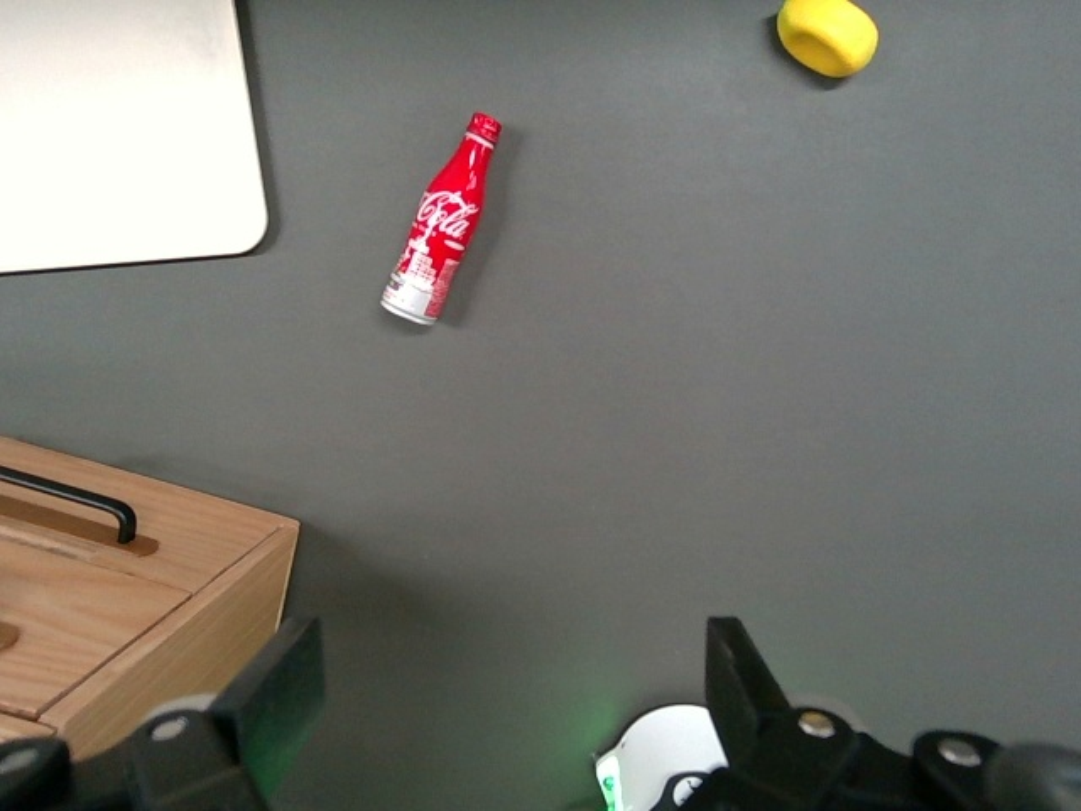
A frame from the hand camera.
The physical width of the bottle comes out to 5.0cm.
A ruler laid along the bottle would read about 18.8cm.
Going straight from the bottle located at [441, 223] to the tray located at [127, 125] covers 31.9cm.
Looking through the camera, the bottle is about 55.6cm away.
